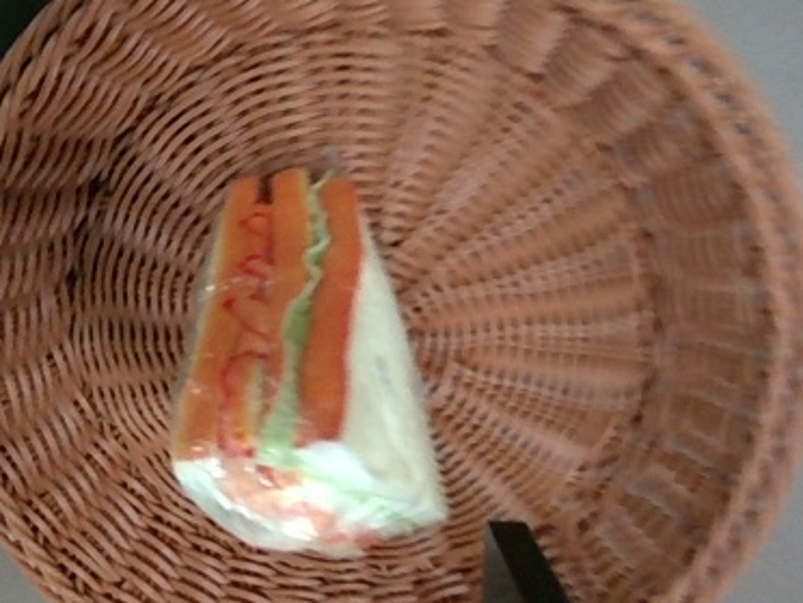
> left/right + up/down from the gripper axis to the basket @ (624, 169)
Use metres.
right: 0.12 metres / up: 0.06 metres
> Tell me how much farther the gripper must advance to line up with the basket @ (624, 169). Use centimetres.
roughly 13 centimetres
